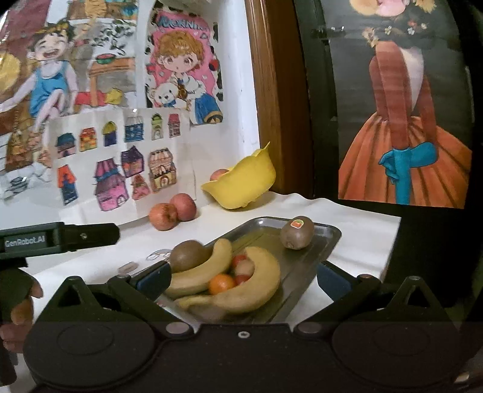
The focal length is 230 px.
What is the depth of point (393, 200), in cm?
74.2
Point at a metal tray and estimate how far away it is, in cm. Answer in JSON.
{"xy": [327, 234], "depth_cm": 40.1}
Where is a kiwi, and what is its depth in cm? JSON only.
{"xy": [187, 255], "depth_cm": 30.9}
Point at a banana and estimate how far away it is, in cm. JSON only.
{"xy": [257, 290], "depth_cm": 25.5}
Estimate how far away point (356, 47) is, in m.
0.60
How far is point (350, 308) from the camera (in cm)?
6.2
